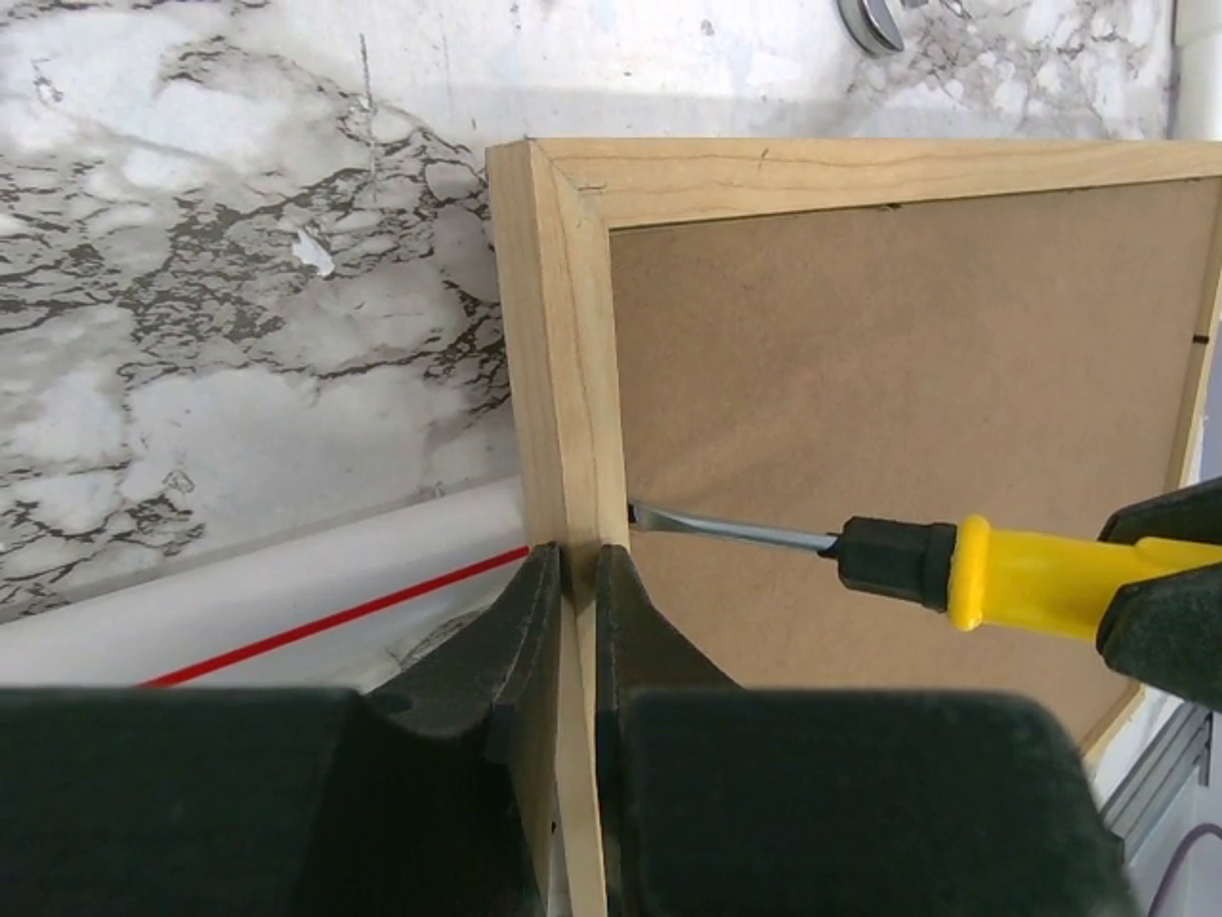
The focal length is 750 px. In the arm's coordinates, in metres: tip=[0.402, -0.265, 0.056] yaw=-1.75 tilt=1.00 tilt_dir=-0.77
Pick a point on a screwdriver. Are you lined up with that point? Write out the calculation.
Screwdriver: at (974, 572)
Going straight down, the gripper lands at: (581, 561)
Error right in the picture ≈ 0.031 m
Error up in the picture ≈ 0.004 m
Picture right, in the arm's axes = (cos(yaw), sin(yaw)) = (cos(-1.75), sin(-1.75)) = (-0.178, -0.984)
Picture up, in the arm's axes = (-sin(yaw), cos(yaw)) = (0.984, -0.178)
Move = error right × picture right + error up × picture up = 0.031 × (-0.178, -0.984) + 0.004 × (0.984, -0.178) = (-0.002, -0.031) m
New position = tip + move = (0.402, -0.265) + (-0.002, -0.031) = (0.400, -0.296) m
Length of the move = √((-0.002)² + (-0.031)²) = 0.031 m
Lined up (within 0.02 m)? 0.031 ≥ 0.02, so no
